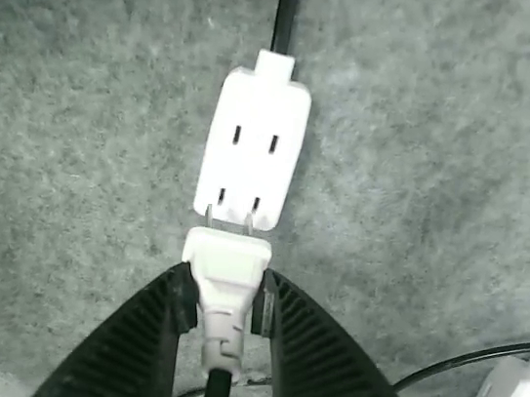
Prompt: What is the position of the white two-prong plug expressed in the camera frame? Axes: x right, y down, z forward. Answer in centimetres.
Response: (-0.8, 1.4, 12.8)

